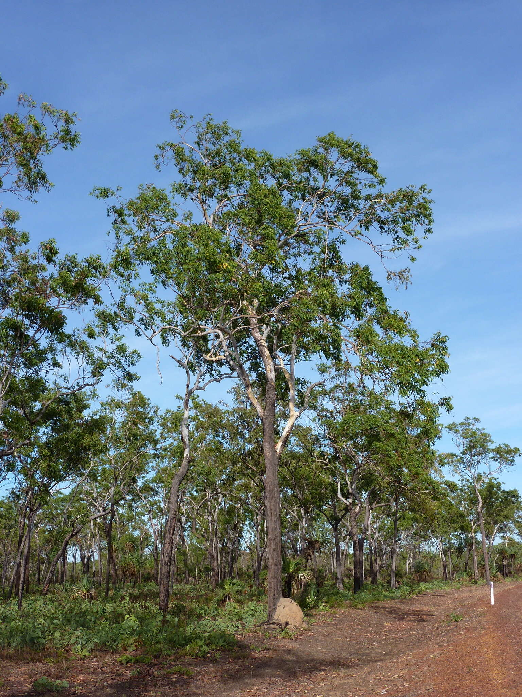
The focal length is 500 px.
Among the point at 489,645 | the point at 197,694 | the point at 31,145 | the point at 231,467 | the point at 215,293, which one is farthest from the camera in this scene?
the point at 231,467

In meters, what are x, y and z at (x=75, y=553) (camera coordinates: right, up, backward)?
(-24.25, -26.87, -65.19)

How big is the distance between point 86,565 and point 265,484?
41980 mm

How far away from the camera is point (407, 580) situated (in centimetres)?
4822

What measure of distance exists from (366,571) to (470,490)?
2637 centimetres

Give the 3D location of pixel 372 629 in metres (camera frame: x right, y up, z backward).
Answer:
(4.07, -10.24, -18.16)

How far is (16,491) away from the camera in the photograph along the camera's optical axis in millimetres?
35000

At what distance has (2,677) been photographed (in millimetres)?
9398

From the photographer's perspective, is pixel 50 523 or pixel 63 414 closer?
pixel 63 414

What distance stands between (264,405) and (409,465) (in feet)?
33.7

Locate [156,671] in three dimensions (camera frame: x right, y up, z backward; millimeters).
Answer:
(-2192, -6783, -10469)

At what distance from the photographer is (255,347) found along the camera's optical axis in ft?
71.4

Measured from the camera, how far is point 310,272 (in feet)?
63.3

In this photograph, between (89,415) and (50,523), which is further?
(50,523)

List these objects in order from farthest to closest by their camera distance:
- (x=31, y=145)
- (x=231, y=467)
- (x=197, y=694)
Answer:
(x=231, y=467) → (x=31, y=145) → (x=197, y=694)

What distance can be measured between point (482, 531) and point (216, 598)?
120 ft

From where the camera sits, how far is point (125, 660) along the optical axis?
11.0m

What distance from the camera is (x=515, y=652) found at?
10.5 metres

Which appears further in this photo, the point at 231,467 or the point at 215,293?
the point at 231,467

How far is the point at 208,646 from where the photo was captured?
12.4 metres

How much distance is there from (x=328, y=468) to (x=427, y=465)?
6.12 metres

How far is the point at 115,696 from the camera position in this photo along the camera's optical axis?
8.70 m

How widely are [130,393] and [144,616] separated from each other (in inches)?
724
